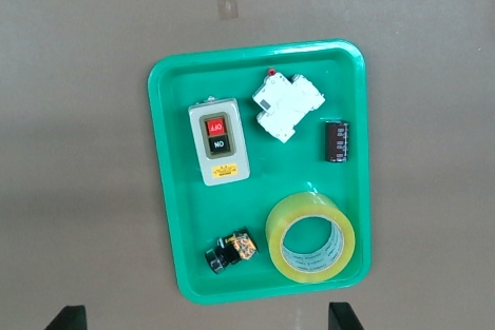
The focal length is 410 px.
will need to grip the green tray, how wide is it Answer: It's about 26 cm across.
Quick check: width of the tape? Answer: roughly 12 cm
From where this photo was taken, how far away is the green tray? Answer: Somewhere near 56 cm.
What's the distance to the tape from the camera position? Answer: That's 54 cm.
